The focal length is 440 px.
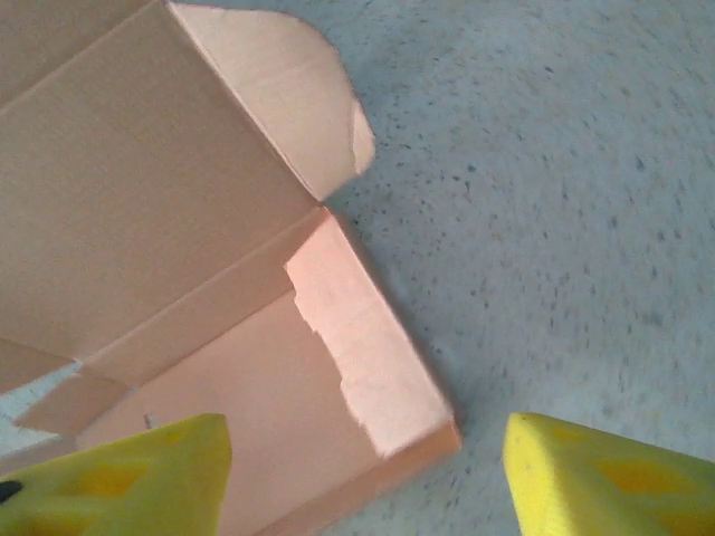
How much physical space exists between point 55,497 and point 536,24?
287mm

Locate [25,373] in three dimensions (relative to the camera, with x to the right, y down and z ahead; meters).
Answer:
(-0.156, 0.047, 0.202)

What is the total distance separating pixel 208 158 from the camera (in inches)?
6.15

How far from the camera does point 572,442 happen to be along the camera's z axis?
0.075m

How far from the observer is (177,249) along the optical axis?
0.600ft

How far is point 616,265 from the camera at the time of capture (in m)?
0.197

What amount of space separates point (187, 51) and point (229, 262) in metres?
0.096

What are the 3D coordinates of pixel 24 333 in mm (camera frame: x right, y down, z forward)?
(-144, 26, 186)

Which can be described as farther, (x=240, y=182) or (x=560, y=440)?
(x=240, y=182)

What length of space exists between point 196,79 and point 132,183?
4.4 centimetres

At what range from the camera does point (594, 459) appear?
7.0 centimetres

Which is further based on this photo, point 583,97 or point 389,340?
point 583,97

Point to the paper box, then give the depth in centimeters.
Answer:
[191,223], 17.6 centimeters

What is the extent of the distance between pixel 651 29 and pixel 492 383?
0.200 metres

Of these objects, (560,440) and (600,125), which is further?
(600,125)

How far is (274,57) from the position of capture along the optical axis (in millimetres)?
134

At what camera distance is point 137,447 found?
0.247ft

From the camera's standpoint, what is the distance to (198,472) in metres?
0.078
